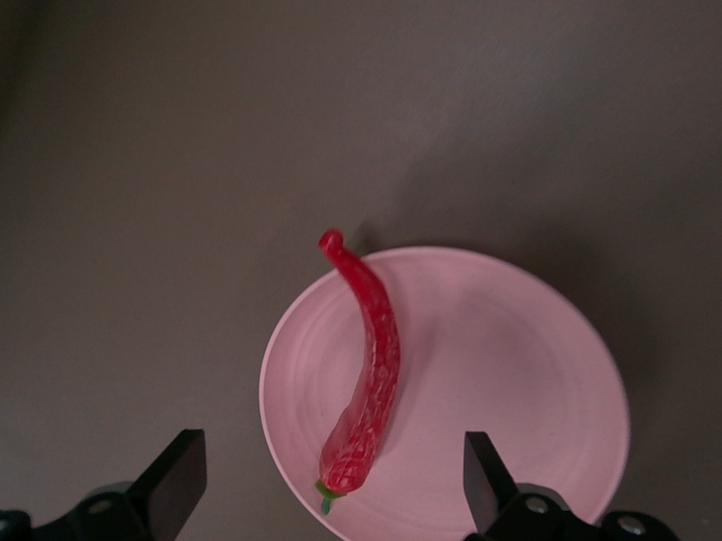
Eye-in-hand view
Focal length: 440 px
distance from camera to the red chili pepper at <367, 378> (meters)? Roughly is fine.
0.23 metres
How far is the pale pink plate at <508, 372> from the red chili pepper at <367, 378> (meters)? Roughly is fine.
0.08 metres
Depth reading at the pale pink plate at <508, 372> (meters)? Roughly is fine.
0.24 metres
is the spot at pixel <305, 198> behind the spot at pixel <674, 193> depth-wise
yep
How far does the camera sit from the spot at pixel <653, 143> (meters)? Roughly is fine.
0.20 metres
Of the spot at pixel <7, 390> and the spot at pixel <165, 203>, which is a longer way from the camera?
the spot at pixel <7, 390>
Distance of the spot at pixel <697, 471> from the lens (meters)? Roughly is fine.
0.24 metres
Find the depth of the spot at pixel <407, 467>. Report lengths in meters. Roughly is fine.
0.27 metres
